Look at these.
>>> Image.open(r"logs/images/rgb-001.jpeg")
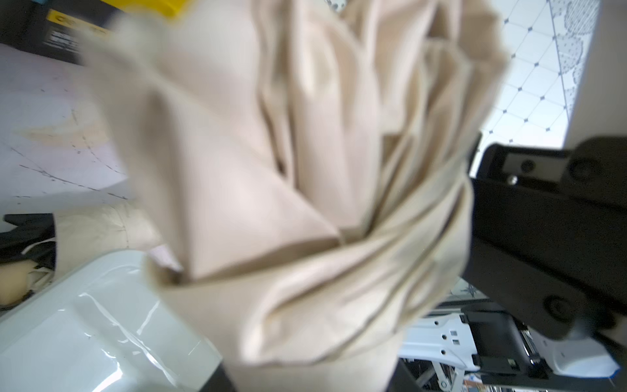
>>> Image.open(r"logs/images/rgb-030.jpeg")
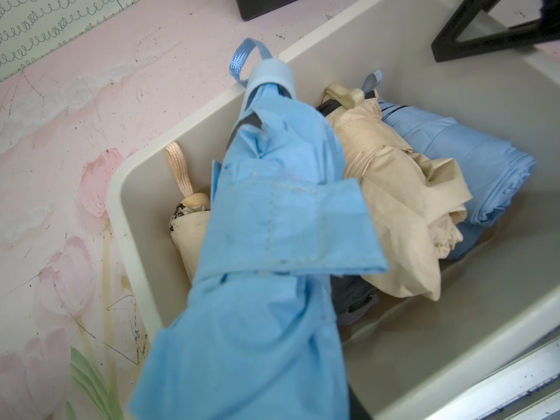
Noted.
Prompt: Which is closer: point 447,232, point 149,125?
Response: point 447,232

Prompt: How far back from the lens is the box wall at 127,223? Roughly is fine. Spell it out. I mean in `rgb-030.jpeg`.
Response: six inches

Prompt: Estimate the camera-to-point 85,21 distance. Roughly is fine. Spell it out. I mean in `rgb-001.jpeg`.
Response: nine inches

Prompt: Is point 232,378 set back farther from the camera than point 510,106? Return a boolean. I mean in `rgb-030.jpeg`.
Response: false

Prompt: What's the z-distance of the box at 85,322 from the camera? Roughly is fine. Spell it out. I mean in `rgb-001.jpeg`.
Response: nine inches

